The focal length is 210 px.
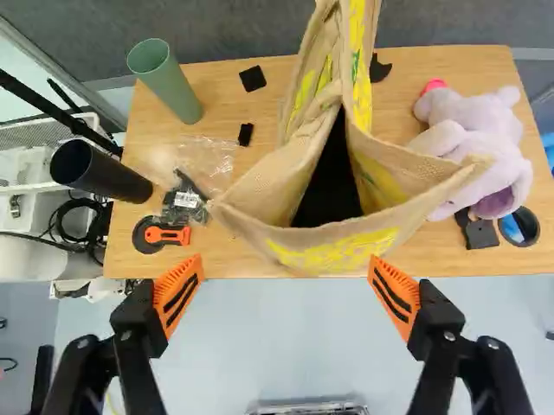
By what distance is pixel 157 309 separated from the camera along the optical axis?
0.293 feet

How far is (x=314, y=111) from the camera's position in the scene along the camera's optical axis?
0.688 feet

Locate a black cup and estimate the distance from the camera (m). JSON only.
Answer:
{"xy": [99, 173], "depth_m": 0.362}

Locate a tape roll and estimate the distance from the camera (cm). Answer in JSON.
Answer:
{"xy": [519, 226], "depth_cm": 42.8}

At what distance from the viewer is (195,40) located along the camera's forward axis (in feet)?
1.793

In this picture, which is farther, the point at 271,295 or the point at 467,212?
the point at 271,295

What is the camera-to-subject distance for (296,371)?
0.988m

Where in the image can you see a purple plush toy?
[485, 151]

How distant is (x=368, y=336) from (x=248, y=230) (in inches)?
43.58

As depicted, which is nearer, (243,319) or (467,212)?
(467,212)

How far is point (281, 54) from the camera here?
1.933 ft

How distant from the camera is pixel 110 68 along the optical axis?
616 millimetres

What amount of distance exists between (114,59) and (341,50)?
0.741 metres

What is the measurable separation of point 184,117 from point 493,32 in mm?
851

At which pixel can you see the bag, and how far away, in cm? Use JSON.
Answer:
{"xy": [346, 245], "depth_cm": 18.6}

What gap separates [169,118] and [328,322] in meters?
1.064

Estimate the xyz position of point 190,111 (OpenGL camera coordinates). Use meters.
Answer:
(-0.228, 0.253, -0.498)

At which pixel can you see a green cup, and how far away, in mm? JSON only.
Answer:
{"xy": [165, 79], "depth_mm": 401}

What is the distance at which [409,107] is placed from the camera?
1.633 ft

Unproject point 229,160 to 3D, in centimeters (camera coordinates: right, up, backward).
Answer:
(-13.4, 13.6, -50.4)

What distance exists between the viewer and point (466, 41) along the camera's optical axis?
0.550 metres

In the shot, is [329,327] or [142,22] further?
[329,327]
